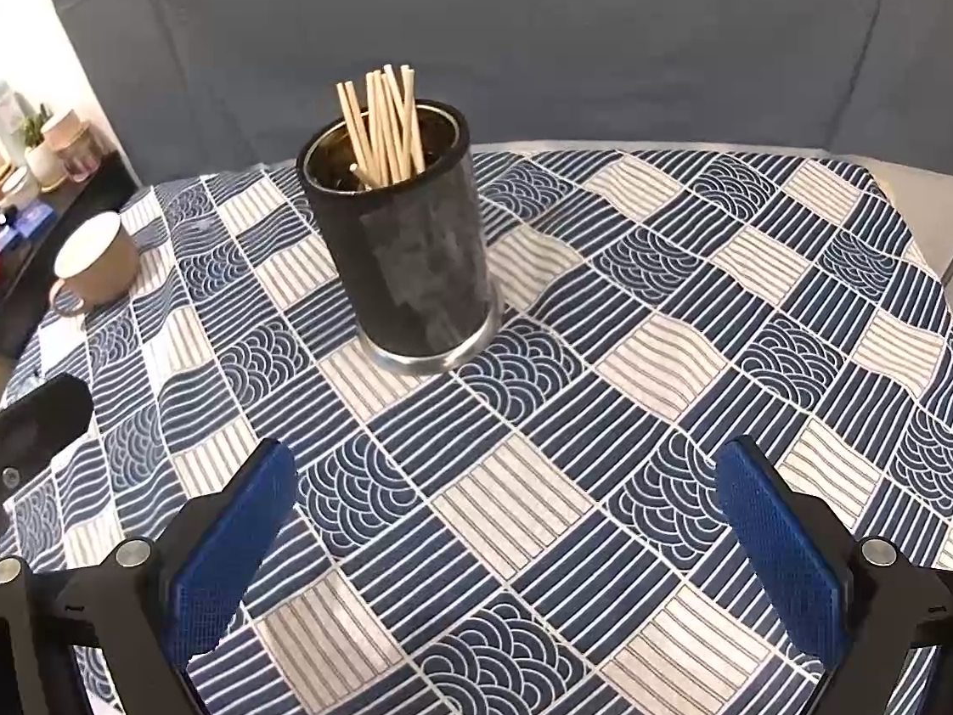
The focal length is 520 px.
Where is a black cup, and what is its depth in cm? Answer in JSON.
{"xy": [408, 247], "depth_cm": 29.4}
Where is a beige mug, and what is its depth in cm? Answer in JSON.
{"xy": [97, 262], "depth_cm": 42.4}
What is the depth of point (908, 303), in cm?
36.6
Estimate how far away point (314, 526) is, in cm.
30.6
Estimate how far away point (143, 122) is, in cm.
55.2
